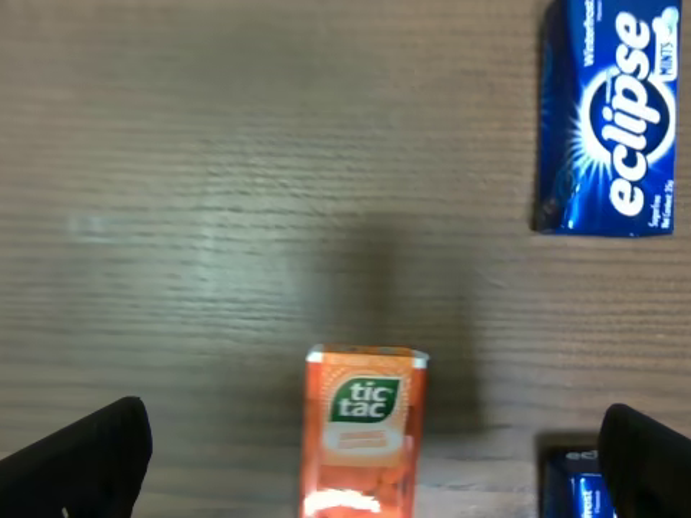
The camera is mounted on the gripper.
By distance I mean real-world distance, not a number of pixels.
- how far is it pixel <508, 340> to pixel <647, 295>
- Straight line: 5.4 centimetres.
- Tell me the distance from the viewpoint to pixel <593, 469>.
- I'd say 14.3 centimetres.
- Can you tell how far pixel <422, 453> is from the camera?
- I'd estimate 16.1 centimetres.
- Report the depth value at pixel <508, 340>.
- Estimated at 16.3 centimetres.
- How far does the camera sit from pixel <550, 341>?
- Looks like 16.3 centimetres.
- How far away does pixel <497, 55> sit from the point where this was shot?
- That's 16.4 centimetres.
